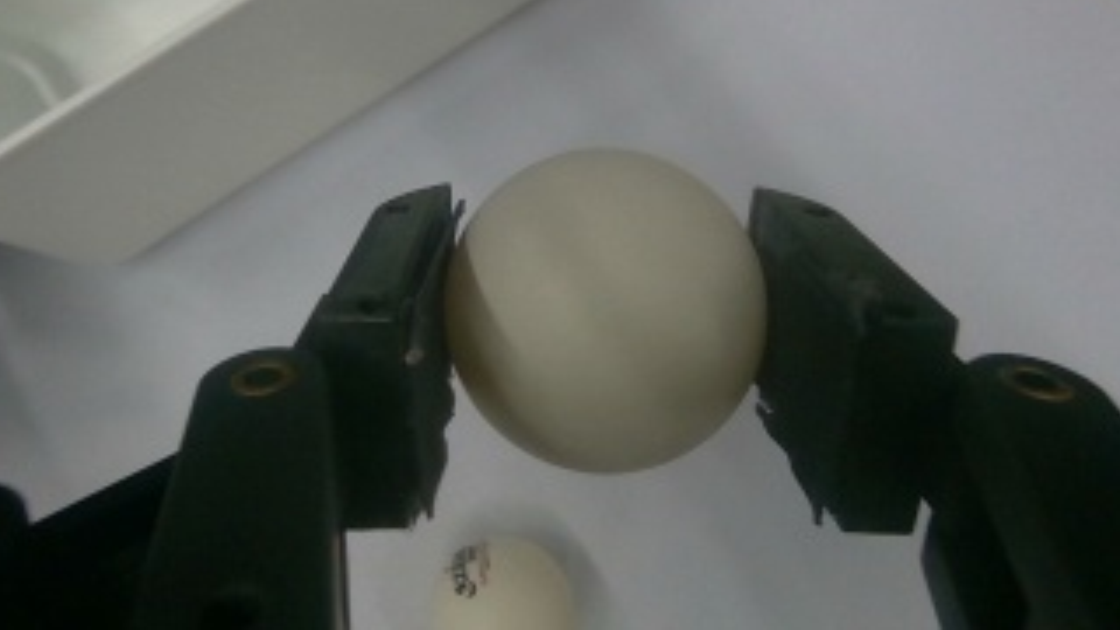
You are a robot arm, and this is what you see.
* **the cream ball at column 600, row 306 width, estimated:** 39 mm
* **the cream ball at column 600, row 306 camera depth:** 87 mm
